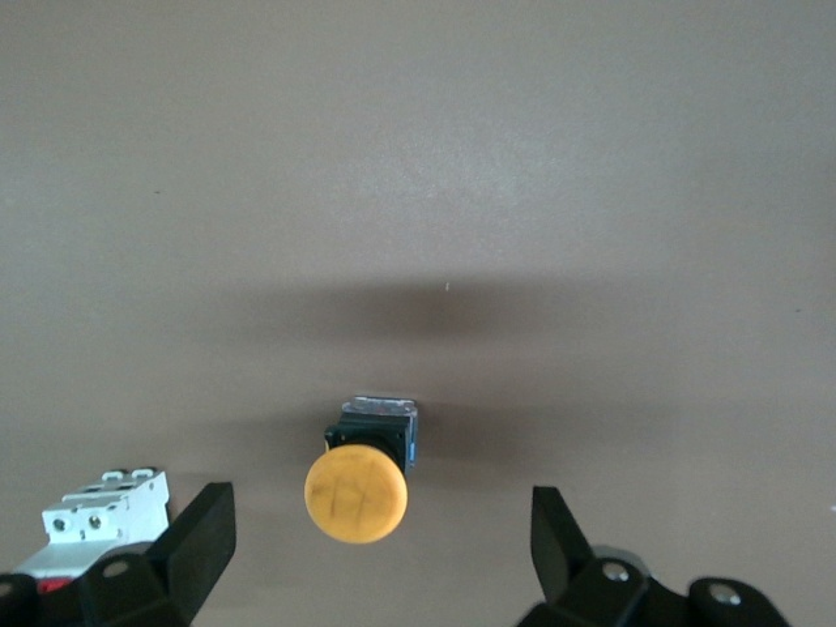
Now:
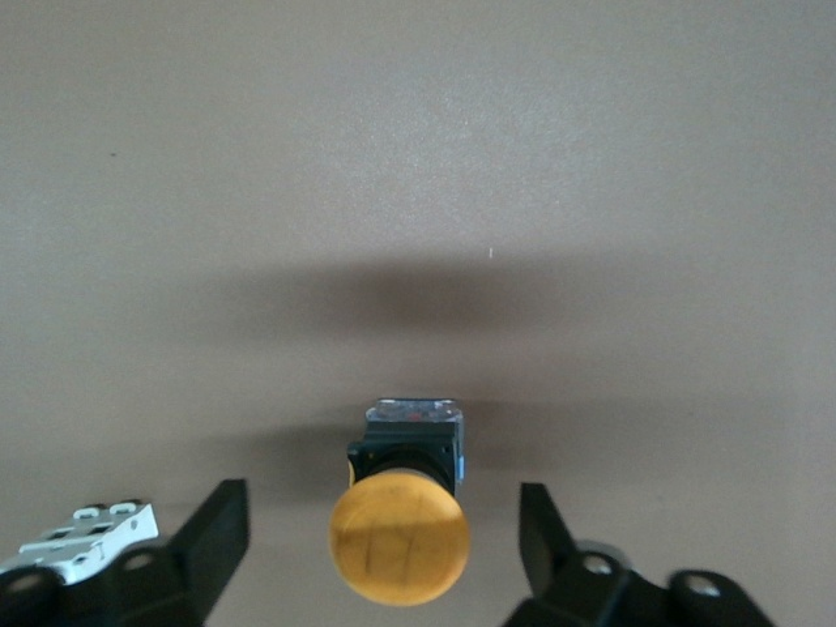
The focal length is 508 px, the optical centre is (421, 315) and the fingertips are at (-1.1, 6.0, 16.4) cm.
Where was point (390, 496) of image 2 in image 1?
[350, 461]
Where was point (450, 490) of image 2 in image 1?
[397, 463]
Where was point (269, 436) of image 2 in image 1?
[265, 421]
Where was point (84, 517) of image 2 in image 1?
[110, 479]
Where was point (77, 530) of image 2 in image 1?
[106, 487]
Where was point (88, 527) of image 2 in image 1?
[114, 485]
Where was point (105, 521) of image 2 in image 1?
[128, 482]
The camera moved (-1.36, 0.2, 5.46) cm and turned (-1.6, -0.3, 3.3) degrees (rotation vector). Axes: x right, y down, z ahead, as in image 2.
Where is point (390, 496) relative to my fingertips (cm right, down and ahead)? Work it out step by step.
Match in image 1: (350, 461)
Lens distortion: small
With the camera's turn undone = (350, 461) rotated by (1.6, 0.3, -3.3) degrees = (361, 449)
Shift in y = 449 - 496 = -47 px
Pixels from centre = 449 - 315 = 134 px
Depth = (focal length × move down - pixels from centre × move ahead) / shift = (508 × 0.2 - 134 × 5.46) / (-47) = (101.6 - 731.64) / (-47) = -630.04 / (-47) = 13.4 cm
Right of the camera = (x - centre x) × depth / focal length = (390 - 421) × 13.4 / 508 = -0.8 cm
Down from the camera = (y - centre y) × depth / focal length = (496 - 315) × 13.4 / 508 = 4.8 cm
Offset = (right, down, depth) - fingertips = (-0.8, 4.8, 13.4) - (-1.1, 6.0, 16.4) = (0.3, -1.2, -3.0) cm
Between the fingers? maybe
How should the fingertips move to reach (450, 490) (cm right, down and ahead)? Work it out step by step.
Match in image 1: (397, 463)
Lens distortion: small
With the camera's turn undone = (397, 463) rotated by (1.6, 0.3, -3.3) degrees = (408, 449)
Shift in x = 408 - 450 = -42 px
Pixels from centre = 408 - 421 = -13 px
Depth = (focal length × move right - pixels from centre × move ahead) / shift = (508 × (-1.36) - (-13) × 5.46) / (-42) = (-690.88 - (-70.98)) / (-42) = -619.9 / (-42) = 14.8 cm
Right of the camera = (x - centre x) × depth / focal length = (450 - 421) × 14.8 / 508 = 0.8 cm
Down from the camera = (y - centre y) × depth / focal length = (490 - 315) × 14.8 / 508 = 5.1 cm
Offset = (right, down, depth) - fingertips = (0.8, 5.1, 14.8) - (-1.1, 6.0, 16.4) = (1.9, -0.9, -1.6) cm
Between the fingers? yes
